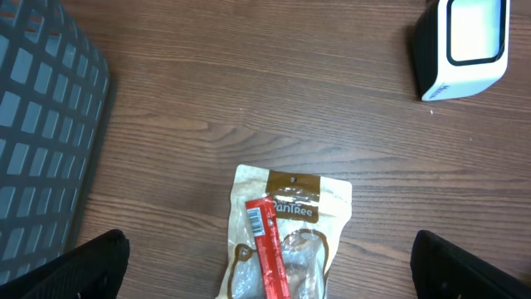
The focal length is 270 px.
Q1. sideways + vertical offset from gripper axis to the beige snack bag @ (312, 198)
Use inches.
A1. 2.3 inches to the right, 5.3 inches down.

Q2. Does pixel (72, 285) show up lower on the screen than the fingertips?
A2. Yes.

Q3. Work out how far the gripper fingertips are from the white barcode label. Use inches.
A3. Around 9.3 inches.

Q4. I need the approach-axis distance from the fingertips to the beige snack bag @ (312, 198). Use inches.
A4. Around 8.4 inches.

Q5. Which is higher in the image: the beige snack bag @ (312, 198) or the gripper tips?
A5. The beige snack bag @ (312, 198).

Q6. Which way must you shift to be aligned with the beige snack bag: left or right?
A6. Right.

